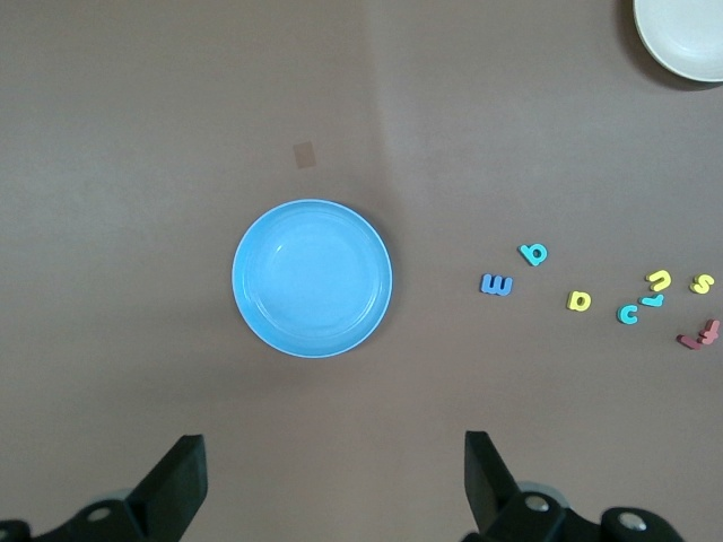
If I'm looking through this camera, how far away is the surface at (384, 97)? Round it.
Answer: 53 centimeters.
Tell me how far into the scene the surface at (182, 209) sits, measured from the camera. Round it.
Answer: 56 centimeters.
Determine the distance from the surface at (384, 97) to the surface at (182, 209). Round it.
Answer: Around 29 centimeters.
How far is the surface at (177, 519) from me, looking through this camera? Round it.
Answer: I'd say 13 centimeters.
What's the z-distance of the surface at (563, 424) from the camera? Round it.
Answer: Looks like 58 centimeters.
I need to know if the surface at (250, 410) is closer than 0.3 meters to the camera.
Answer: No.
